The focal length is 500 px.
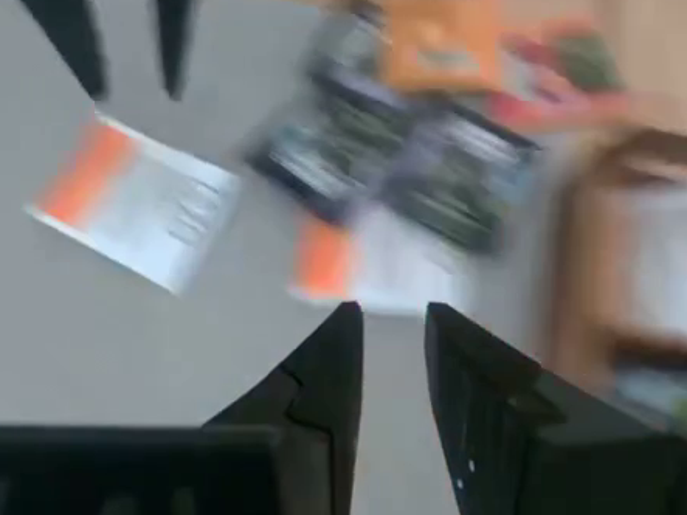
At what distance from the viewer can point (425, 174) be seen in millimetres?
267

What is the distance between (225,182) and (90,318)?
9.4cm

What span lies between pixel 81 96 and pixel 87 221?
0.245ft

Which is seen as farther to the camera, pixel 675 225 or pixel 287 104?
pixel 287 104

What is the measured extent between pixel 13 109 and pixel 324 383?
0.938 feet

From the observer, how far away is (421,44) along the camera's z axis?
0.290 m

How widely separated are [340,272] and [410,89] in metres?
0.113

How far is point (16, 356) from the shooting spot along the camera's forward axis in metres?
0.234

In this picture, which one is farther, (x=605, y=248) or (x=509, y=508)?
(x=605, y=248)

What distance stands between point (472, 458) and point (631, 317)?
0.161 metres

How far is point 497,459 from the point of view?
70 millimetres

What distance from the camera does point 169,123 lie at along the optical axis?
27.2cm

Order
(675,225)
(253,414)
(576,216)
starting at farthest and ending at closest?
(576,216) → (675,225) → (253,414)

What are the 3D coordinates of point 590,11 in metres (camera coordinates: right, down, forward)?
(0.149, -0.149, 0.302)

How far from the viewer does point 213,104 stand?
27.6 cm

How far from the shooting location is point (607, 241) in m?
0.213

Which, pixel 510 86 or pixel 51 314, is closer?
pixel 51 314

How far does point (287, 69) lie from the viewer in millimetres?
284

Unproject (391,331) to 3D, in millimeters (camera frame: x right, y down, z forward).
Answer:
(23, 35, 242)

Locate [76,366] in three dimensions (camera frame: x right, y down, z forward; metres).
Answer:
(-0.125, 0.051, 0.233)

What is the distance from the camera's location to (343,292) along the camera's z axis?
0.810 ft

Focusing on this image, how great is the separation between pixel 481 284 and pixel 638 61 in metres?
0.170

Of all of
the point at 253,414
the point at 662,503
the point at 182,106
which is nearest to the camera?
the point at 662,503
